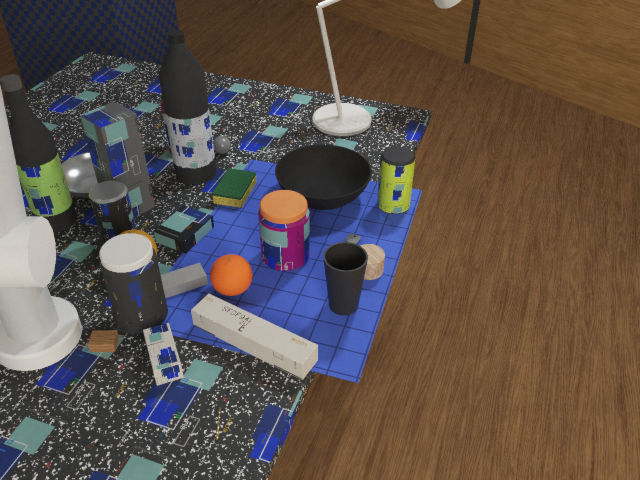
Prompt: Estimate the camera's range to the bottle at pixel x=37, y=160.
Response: 44.1 in

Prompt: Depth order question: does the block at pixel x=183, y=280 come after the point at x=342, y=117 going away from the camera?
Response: No

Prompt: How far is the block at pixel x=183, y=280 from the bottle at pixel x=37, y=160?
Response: 13.3 in

